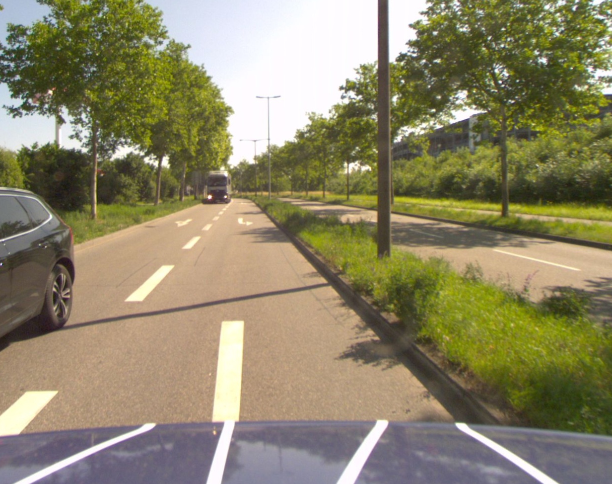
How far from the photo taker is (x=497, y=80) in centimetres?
2131

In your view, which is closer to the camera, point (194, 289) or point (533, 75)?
point (194, 289)

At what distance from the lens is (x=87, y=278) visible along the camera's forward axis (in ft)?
28.2

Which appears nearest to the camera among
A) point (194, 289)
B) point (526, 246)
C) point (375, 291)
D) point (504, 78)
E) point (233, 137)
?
point (375, 291)

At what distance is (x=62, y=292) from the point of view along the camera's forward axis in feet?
16.4

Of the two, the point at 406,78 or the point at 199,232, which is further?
the point at 406,78

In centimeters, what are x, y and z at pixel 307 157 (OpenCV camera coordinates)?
(-35, -1192, 6362)

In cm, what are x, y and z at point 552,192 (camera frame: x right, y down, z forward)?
(1680, -371, 3523)

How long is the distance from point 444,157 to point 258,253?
58771mm

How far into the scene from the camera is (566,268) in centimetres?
1090

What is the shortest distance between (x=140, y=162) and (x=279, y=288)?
51752 millimetres

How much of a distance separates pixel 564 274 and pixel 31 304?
983cm

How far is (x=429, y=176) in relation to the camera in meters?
62.7

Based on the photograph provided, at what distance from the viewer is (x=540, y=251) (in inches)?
534

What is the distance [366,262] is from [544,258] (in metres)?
5.97

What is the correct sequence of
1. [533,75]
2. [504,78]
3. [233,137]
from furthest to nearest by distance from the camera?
[233,137], [504,78], [533,75]

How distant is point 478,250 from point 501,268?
289 centimetres

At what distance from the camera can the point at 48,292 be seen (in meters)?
4.65

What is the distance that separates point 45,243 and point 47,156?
3020 centimetres

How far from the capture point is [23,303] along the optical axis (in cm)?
414

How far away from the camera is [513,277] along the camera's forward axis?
31.3ft

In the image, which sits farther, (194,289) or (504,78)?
(504,78)

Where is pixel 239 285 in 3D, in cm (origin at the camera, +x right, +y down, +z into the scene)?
(-124, 75, 793)
